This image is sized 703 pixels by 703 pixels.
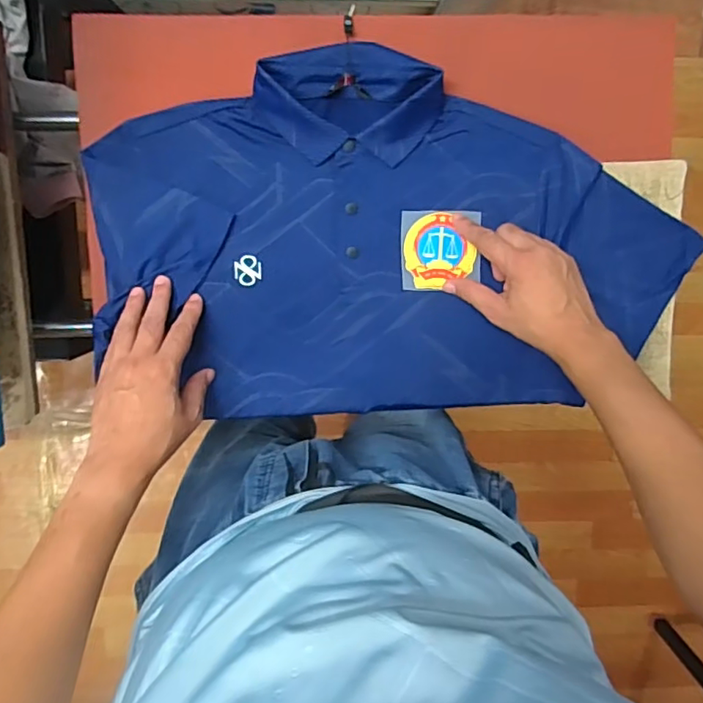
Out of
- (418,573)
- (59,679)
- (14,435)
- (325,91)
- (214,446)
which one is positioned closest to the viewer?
(418,573)

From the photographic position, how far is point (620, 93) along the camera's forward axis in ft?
1.83

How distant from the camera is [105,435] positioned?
48.4cm

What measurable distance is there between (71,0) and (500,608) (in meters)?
0.92

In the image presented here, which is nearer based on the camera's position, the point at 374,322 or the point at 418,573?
the point at 418,573

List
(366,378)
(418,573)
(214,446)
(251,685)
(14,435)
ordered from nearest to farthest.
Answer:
(251,685), (418,573), (366,378), (214,446), (14,435)

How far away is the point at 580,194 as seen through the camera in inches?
22.19

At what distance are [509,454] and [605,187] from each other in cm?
101.7

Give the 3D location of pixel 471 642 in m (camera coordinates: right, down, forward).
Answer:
(0.060, 0.142, 0.283)

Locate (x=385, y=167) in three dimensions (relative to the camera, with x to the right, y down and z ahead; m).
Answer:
(0.035, -0.188, 0.558)

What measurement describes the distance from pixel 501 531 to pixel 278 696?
0.23 meters

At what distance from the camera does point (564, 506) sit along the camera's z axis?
1.48 m

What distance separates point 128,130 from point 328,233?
0.22 meters

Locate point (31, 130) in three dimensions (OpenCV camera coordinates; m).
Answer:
(-0.385, -0.267, 0.675)

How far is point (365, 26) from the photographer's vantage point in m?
0.54

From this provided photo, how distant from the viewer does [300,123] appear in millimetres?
536

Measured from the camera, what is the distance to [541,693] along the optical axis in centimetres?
25.8

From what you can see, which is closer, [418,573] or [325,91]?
[418,573]

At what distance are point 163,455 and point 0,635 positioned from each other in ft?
0.53

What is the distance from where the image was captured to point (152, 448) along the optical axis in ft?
1.61

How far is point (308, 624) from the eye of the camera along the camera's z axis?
0.29 m

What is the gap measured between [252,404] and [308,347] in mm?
84

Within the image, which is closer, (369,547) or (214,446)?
(369,547)
